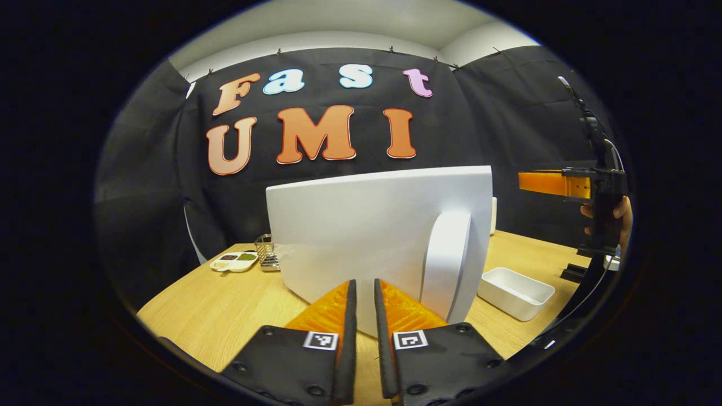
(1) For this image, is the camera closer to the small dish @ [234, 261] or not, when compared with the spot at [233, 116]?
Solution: Yep
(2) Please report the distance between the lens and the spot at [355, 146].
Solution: Around 81.0 cm.
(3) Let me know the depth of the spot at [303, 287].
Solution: Somewhere near 27.6 cm.
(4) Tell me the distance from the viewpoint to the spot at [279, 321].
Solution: It's 23.2 cm away.
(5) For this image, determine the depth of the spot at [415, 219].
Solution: 13.1 cm, roughly.
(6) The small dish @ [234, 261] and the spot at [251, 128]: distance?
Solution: That's roughly 69.2 cm.
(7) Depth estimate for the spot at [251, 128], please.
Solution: I'd say 69.5 cm.
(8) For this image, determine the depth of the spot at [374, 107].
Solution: About 79.5 cm from the camera.
